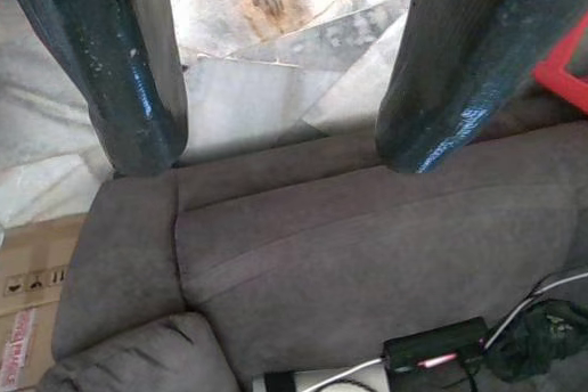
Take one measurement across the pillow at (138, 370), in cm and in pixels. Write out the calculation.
Actual size ≈ 31.5 cm
Edge pixels: (49, 370), (230, 370)
Size in the image = 230 - 49 = 181 px
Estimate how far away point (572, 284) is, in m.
0.878
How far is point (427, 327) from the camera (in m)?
0.859
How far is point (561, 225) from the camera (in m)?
0.787
